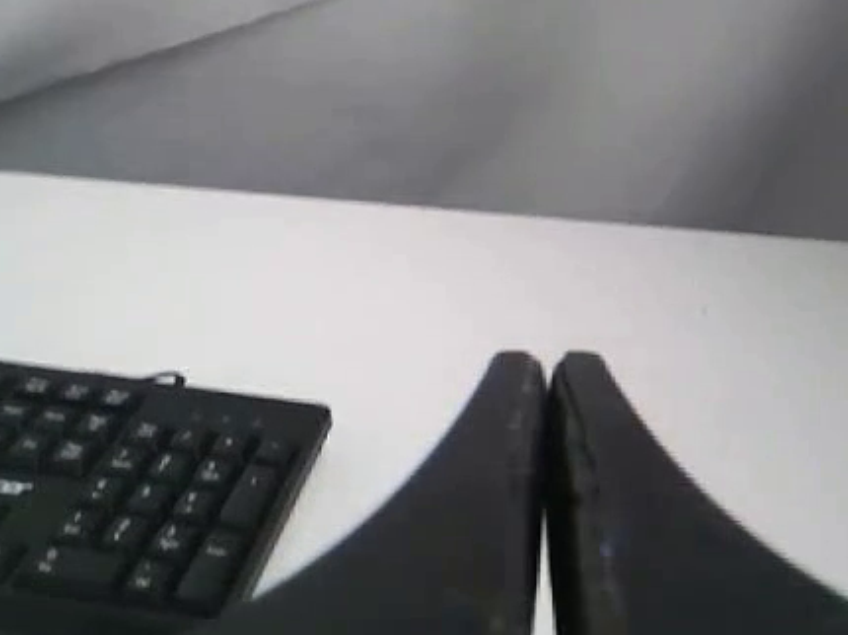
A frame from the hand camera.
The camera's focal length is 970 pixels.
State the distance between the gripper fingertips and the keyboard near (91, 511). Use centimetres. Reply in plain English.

Measured at the fingertips, my distance to the keyboard near (91, 511) is 33.8cm.

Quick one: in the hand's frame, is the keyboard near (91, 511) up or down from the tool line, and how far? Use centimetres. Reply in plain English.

The up/down move of the end effector in its own frame that lines it up with the keyboard near (91, 511) is 17.9cm down.

